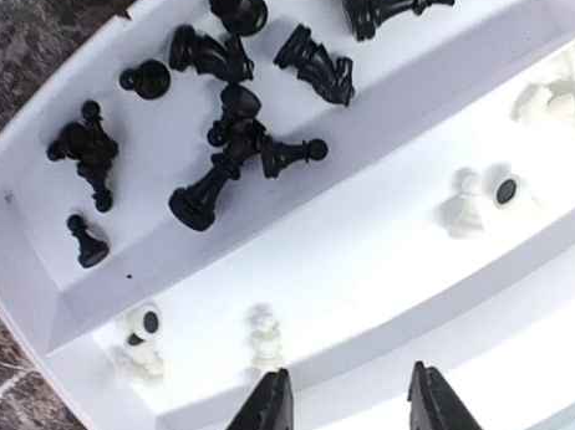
The white pawn @ (467, 228): still ahead of the fingertips after they advance 3.9 cm in the direction they face? (Y/N)
Y
Forward distance along the tool axis, fingertips to the white tray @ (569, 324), in centimeters? Just the number.
6.0
can u tell if the white tray is left or right of gripper
right
Sideways distance, fingertips to the white pawn @ (467, 228), in centimeters? Just the number. Use signs: + is right.
+4.6
